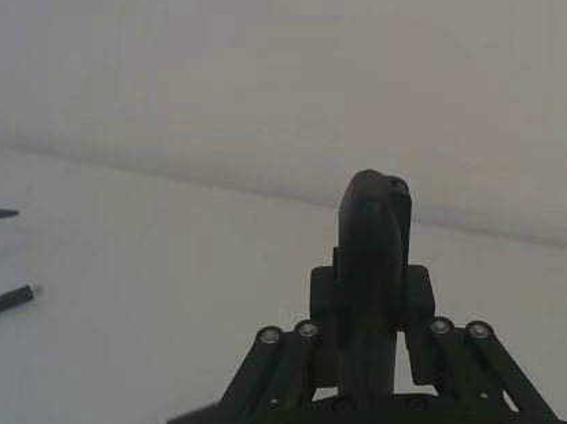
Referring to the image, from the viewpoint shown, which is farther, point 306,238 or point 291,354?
point 306,238

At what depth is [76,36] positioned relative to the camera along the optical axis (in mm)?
588

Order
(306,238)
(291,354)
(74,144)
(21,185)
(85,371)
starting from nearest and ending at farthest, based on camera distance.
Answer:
1. (291,354)
2. (85,371)
3. (306,238)
4. (21,185)
5. (74,144)

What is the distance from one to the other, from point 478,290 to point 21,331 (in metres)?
0.289

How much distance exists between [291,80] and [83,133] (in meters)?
0.296

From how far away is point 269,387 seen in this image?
13.2 centimetres

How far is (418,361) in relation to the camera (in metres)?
0.149

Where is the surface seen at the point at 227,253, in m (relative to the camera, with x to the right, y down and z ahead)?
(-0.039, 0.028, 0.389)

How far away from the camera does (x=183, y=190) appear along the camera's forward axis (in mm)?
481

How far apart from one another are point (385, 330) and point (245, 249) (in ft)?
0.804

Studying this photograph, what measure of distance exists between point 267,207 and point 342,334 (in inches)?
11.36

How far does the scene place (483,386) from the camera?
12.6cm

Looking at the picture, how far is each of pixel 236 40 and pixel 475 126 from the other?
0.229m

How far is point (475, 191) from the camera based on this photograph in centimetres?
44.4

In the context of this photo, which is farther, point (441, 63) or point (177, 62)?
point (177, 62)

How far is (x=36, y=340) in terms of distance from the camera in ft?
1.116

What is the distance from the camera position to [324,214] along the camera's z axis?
42.9 cm

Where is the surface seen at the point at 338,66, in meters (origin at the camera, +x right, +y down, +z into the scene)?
(0.047, -0.125, 0.456)

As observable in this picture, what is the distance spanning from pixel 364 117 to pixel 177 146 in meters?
0.221

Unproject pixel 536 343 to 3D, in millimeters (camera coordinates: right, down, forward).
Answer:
(146, 77, 306)

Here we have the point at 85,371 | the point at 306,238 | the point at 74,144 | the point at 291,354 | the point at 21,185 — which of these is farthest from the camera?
the point at 74,144

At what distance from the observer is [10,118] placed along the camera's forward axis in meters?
0.709

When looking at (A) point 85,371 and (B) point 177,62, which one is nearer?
(A) point 85,371
